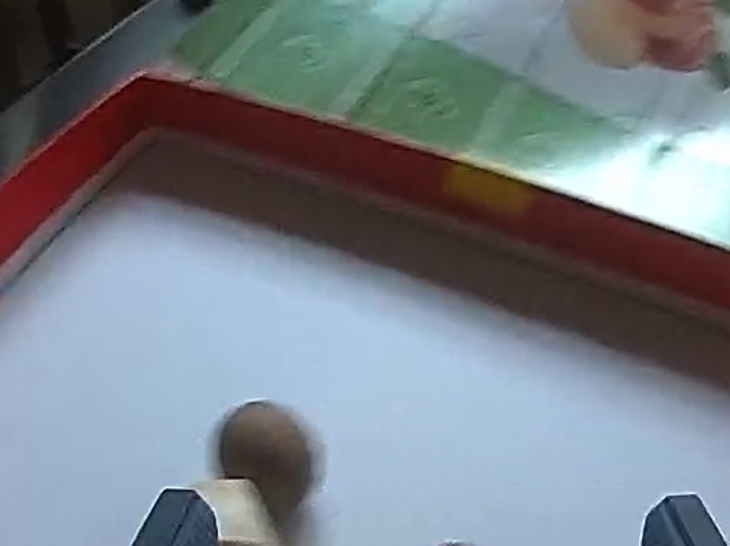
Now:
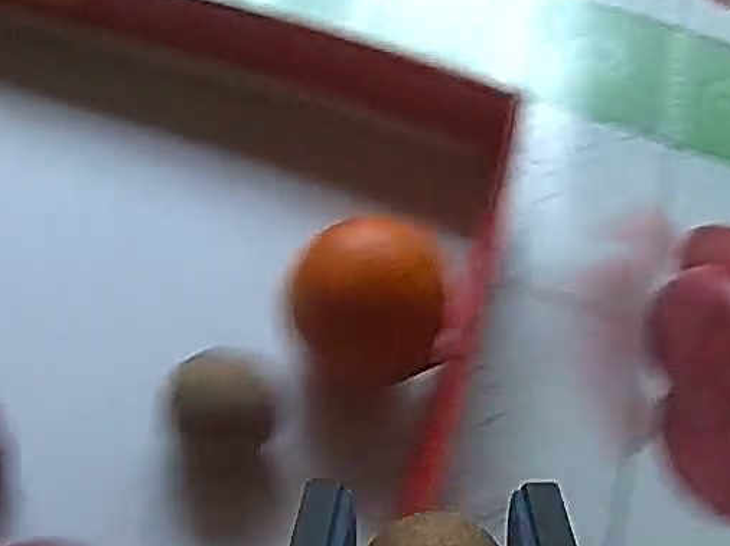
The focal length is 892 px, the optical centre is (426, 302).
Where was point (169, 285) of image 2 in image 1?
[643, 492]
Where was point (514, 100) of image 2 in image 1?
out of view
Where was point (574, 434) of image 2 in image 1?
out of view
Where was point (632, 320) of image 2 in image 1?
out of view
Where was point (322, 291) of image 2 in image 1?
out of view
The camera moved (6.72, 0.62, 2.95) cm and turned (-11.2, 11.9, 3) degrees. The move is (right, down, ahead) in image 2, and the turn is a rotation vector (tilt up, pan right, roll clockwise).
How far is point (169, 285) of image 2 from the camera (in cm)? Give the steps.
Same point in image 1: (643, 492)
Lens distortion: too large to triangulate
Depth by eye ≈ 19.4 cm
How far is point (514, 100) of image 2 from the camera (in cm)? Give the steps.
Same point in image 1: out of view, so can't triangulate
Depth by eye ≈ 20.9 cm
